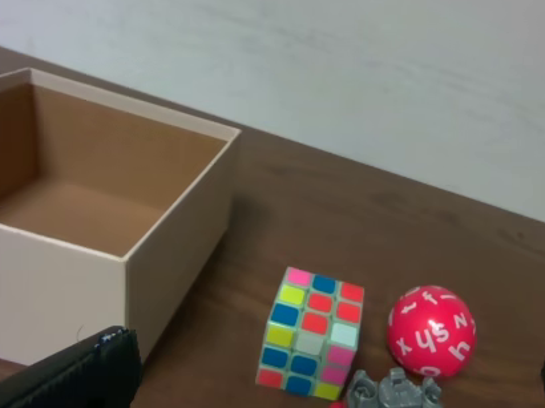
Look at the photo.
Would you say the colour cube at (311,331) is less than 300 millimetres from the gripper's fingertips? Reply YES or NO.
YES.

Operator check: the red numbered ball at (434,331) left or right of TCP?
right

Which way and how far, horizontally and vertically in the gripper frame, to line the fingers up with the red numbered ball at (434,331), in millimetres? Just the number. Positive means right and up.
(63, -121)

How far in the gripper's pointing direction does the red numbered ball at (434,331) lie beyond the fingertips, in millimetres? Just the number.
155

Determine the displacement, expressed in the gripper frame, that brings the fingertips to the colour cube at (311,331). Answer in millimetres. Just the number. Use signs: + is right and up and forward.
(-16, -98, 127)

